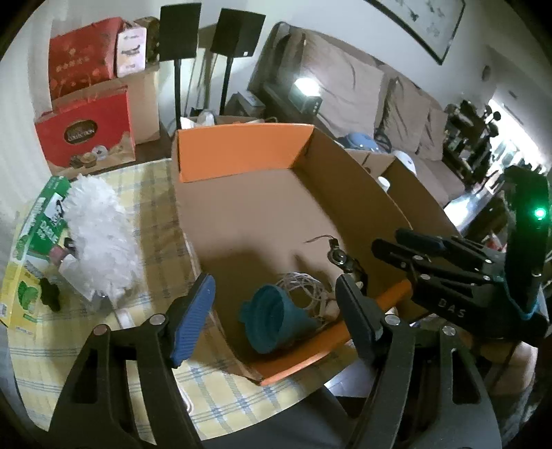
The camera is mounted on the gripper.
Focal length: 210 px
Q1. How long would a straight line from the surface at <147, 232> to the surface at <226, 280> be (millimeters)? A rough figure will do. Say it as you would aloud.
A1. One hundred twenty-six millimetres

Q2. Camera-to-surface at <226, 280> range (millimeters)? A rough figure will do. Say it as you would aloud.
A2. Two hundred thirty-seven millimetres

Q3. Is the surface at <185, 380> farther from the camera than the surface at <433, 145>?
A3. No

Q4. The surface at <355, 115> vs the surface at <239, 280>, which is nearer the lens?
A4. The surface at <239, 280>

